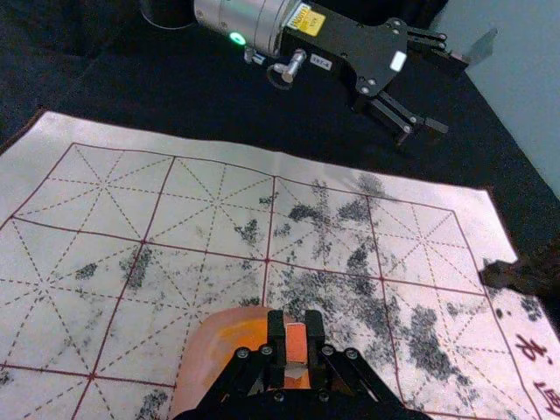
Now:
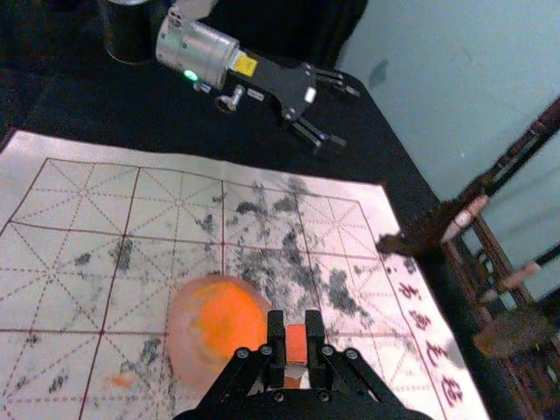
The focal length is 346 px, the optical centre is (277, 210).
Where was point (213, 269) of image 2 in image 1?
[251, 296]
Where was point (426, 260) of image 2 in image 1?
[555, 302]
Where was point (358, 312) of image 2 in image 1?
[453, 377]
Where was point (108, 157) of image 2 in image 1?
[140, 144]
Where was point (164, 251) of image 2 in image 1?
[190, 266]
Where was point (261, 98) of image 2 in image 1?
[328, 66]
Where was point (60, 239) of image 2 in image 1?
[66, 243]
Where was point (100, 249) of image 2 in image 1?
[109, 259]
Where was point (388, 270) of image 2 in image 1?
[499, 314]
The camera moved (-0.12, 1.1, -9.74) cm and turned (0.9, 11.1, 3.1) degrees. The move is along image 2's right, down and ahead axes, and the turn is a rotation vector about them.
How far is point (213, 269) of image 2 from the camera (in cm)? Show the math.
Same point in image 1: (251, 296)
Lens distortion: small
Corrected for the turn = (251, 296) rotated by (-0.9, -11.1, -3.1) degrees = (187, 308)
Disparity in y = 308 - 269 = 39 px
Pixels from centre = 308 - 210 = 98 px
Depth = (focal length * move down - pixels from centre * move ahead) / disparity = (346 * 1.1 - 98 * (-9.74)) / 39 = (380.6 - (-954.52)) / 39 = 1335.12 / 39 = 34.2 cm
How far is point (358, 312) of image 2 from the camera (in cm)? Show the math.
Same point in image 1: (453, 377)
Lens distortion: small
Corrected for the turn = (453, 377) rotated by (-0.9, -11.1, -3.1) degrees = (384, 363)
Disparity in y = 363 - 312 = 51 px
Pixels from centre = 363 - 210 = 153 px
Depth = (focal length * move down - pixels from centre * move ahead) / disparity = (346 * 1.1 - 153 * (-9.74)) / 51 = (380.6 - (-1490.22)) / 51 = 1870.82 / 51 = 36.7 cm
